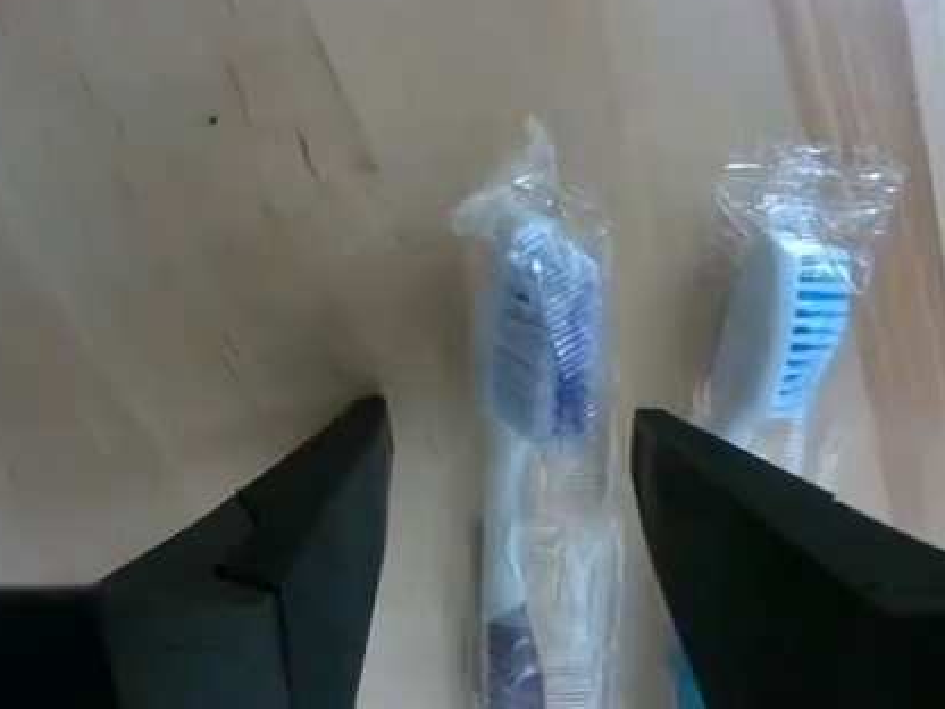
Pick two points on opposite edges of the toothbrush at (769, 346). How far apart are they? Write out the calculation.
Physical span ≈ 1.7 cm
Opposite edges: (722, 334), (828, 362)
Span in pixels = √((828 − 722)² + (362 − 334)²) = 110 px
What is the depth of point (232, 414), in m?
0.095
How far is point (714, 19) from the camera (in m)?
0.099
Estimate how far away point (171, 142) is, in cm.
8.5
